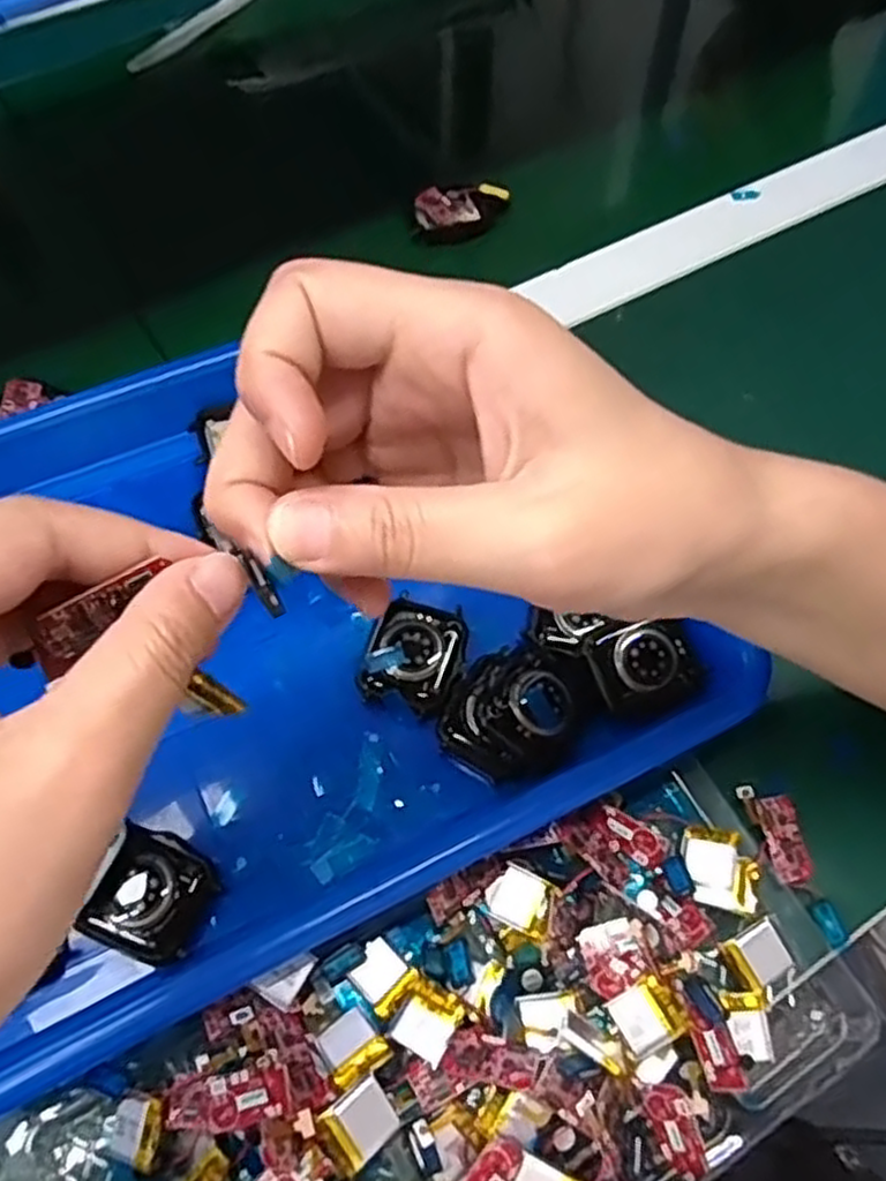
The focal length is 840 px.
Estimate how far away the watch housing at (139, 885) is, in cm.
28.0
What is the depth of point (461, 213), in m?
0.463
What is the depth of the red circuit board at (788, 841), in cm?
30.5
